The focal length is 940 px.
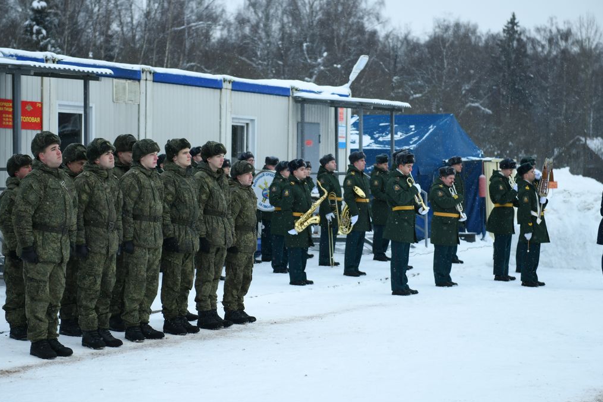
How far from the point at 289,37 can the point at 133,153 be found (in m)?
41.6

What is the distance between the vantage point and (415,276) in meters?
14.5

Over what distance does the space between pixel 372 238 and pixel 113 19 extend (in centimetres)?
2509

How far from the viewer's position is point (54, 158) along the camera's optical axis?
785 cm

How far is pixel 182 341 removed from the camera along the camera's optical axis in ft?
29.0

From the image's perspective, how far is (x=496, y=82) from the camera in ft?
202

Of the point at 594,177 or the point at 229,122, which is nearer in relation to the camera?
the point at 229,122

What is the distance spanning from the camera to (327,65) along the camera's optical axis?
49.0m

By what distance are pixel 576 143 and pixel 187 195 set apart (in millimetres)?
53382

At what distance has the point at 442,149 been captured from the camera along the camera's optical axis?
75.9 ft

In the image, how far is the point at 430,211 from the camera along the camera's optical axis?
21194 millimetres

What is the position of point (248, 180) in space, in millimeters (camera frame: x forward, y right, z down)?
(10100, -574, -221)

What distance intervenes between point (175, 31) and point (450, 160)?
2620 centimetres

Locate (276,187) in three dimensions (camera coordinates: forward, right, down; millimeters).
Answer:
(14512, -382, -216)

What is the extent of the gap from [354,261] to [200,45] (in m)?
30.6

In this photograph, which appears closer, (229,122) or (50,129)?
(50,129)

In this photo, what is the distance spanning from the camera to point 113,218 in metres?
8.39

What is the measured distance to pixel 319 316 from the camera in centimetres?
1043

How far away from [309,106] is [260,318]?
880cm

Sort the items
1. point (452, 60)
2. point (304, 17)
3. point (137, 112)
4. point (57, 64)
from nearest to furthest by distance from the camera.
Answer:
point (57, 64) < point (137, 112) < point (304, 17) < point (452, 60)

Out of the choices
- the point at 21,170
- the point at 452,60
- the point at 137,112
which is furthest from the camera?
the point at 452,60

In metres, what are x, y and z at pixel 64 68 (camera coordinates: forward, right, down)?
(11.80, -2.99, -1.67)

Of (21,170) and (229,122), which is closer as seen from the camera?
(21,170)
